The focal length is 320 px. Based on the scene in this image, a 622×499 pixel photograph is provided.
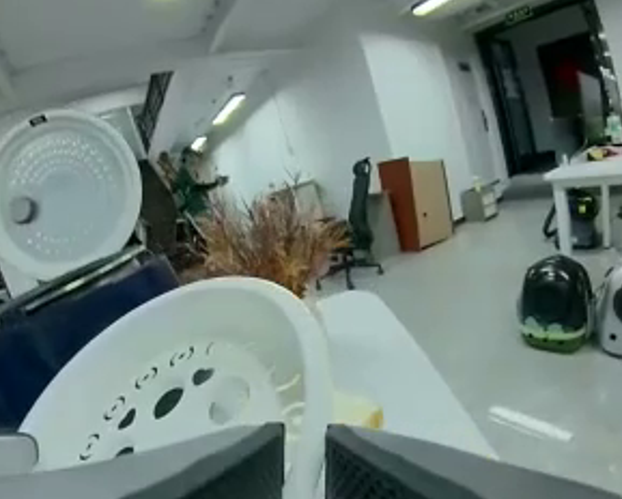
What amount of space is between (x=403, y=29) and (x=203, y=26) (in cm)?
225.8

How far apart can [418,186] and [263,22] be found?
8.015 ft

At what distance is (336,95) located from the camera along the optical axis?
3.603 metres

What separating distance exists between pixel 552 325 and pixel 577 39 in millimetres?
4473

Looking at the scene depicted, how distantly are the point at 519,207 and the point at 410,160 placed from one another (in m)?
1.739

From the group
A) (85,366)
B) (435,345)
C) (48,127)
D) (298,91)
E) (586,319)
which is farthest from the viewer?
(298,91)

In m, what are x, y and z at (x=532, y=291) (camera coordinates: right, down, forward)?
(1.014, 0.181, 1.311)

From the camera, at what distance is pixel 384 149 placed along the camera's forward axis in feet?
11.073

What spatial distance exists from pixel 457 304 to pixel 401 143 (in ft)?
6.644

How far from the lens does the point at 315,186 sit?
4.412 meters

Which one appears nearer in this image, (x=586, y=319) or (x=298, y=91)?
(x=586, y=319)

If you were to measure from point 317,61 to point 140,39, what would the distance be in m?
1.977

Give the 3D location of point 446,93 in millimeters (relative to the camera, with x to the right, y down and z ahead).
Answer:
(1714, -1997, 3775)

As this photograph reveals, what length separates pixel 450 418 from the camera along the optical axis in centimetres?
26.9

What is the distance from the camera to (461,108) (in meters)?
3.956

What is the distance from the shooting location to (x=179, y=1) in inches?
92.64

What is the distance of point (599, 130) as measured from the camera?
1636mm

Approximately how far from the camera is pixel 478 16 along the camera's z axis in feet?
11.426

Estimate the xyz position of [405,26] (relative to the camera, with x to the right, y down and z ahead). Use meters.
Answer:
(1.124, -2.671, 3.418)

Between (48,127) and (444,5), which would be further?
(444,5)

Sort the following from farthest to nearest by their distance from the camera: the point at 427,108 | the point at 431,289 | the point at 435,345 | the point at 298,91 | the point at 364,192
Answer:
the point at 298,91 → the point at 427,108 → the point at 364,192 → the point at 431,289 → the point at 435,345

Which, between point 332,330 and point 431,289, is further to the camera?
point 431,289

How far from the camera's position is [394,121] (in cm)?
332.2
